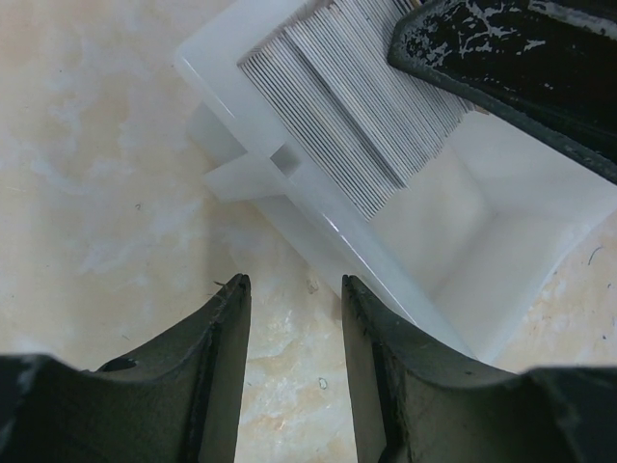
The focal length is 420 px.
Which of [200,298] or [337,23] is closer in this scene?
[337,23]

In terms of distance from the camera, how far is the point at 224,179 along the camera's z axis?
0.149m

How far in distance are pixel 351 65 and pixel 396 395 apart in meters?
0.084

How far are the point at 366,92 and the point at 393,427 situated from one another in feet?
0.275

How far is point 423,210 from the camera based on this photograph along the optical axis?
21.8 cm

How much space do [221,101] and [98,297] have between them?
0.100 m

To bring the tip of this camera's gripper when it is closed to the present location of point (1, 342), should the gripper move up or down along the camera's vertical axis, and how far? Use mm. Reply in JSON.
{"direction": "down", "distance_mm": 20}

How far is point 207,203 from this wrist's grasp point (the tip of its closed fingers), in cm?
5.3

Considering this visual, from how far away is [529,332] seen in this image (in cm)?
25.6

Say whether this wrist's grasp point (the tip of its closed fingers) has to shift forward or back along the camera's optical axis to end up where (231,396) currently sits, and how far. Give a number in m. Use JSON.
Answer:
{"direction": "back", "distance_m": 0.045}

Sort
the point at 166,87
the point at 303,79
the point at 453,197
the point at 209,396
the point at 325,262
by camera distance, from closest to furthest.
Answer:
1. the point at 209,396
2. the point at 303,79
3. the point at 166,87
4. the point at 325,262
5. the point at 453,197

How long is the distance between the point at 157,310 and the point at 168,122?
75 mm

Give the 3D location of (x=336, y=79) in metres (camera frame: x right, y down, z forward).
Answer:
(0.007, -0.040, 0.110)

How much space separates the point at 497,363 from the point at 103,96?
245 mm

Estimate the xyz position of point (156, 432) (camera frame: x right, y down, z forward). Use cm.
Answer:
(-2.0, 2.6, 5.3)

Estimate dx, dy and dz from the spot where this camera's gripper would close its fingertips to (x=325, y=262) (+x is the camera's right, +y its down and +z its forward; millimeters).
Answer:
(12, -6, 34)

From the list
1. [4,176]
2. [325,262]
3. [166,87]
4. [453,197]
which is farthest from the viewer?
[453,197]

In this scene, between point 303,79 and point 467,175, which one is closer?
point 303,79

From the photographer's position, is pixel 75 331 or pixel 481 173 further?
pixel 481 173

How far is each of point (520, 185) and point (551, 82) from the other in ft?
0.451

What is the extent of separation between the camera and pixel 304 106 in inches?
4.21

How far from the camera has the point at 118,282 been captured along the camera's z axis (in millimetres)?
157

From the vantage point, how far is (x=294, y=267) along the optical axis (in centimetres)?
18.8

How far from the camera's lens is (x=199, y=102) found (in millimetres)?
168

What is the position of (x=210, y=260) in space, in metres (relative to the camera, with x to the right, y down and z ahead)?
(-0.041, 0.012, 0.172)

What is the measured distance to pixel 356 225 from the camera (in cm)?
11.3

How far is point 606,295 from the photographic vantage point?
0.288 meters
